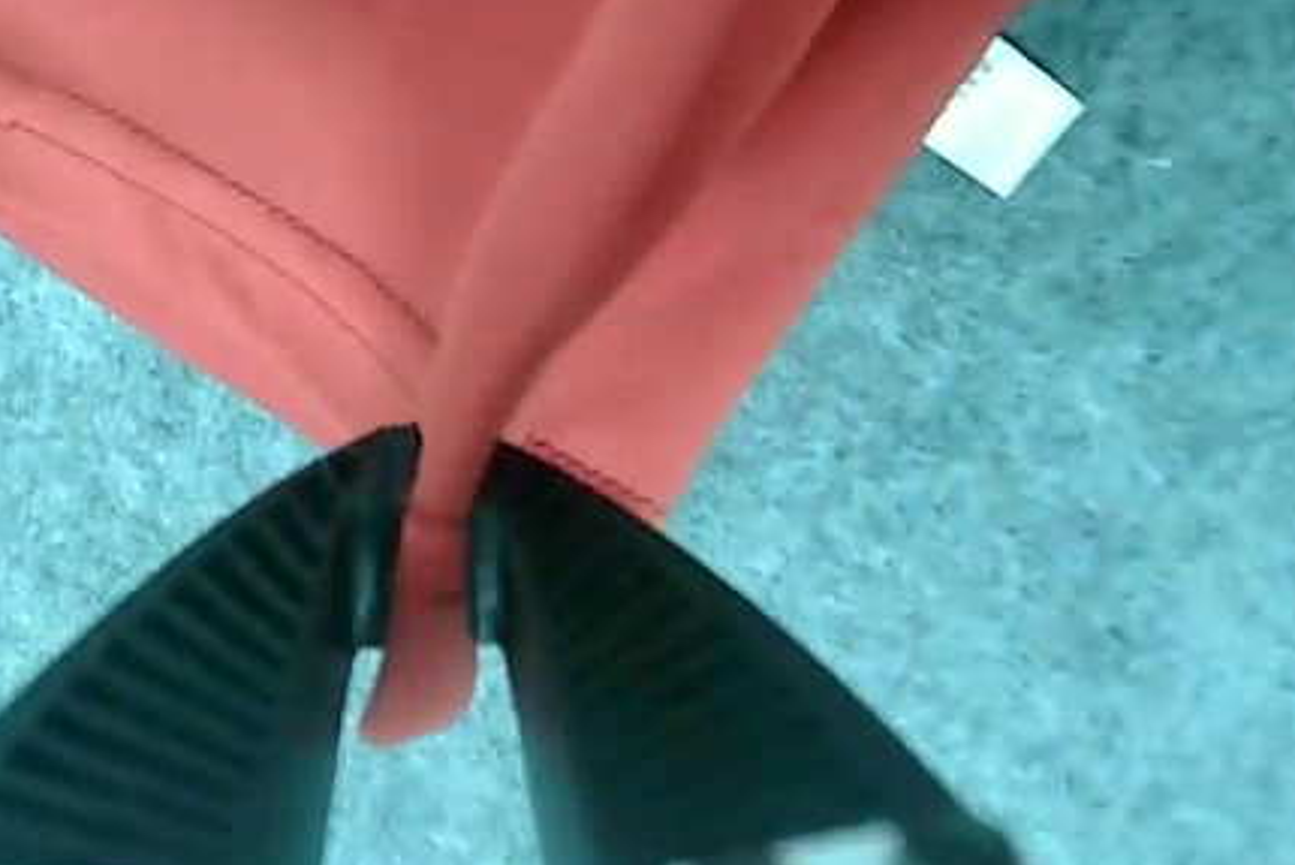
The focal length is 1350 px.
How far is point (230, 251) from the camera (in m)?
0.17
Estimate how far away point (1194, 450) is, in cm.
16.9
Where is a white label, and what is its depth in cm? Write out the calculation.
Pixel: (1007, 119)
Endpoints: (965, 176), (1045, 66)
Span in the image = sqrt((1045 - 965)^2 + (176 - 66)^2) = 136 px
Real span ≈ 1.6 cm
Depth = focal length * real span / span in the image = 1350 * 1.6 / 136 = 15.9 cm
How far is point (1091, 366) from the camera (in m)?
0.17
